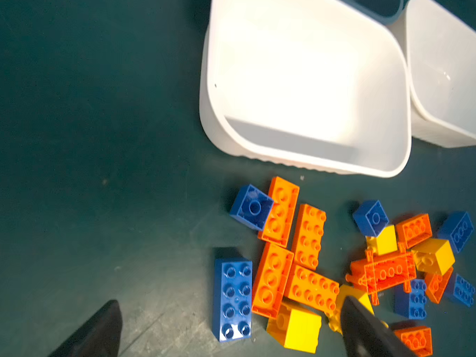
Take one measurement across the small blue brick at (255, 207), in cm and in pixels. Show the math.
Physical size ~ 3.6 cm
Endpoints: (235, 199), (269, 214)
Size in pixels = sqrt((269 - 235)**2 + (214 - 199)**2) = 37 px
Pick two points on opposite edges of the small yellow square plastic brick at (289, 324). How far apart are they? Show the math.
Physical size ~ 4.9 cm
Endpoints: (270, 318), (318, 334)
Size in pixels = sqrt((318 - 270)**2 + (334 - 318)**2) = 51 px
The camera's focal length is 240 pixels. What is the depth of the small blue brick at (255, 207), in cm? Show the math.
Distance = focal length * physical size / size in pixels = 240 * 3.6 / 37 = 23.4 cm
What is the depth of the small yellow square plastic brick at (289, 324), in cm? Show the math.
Distance = focal length * physical size / size in pixels = 240 * 4.9 / 51 = 23.1 cm
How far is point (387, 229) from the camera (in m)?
0.309
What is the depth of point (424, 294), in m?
0.350
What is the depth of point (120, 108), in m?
0.208
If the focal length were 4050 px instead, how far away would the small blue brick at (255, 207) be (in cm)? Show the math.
Distance = focal length * physical size / size in pixels = 4050 * 3.6 / 37 = 394.1 cm
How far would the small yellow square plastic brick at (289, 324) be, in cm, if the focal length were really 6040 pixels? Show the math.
Distance = focal length * physical size / size in pixels = 6040 * 4.9 / 51 = 580.3 cm
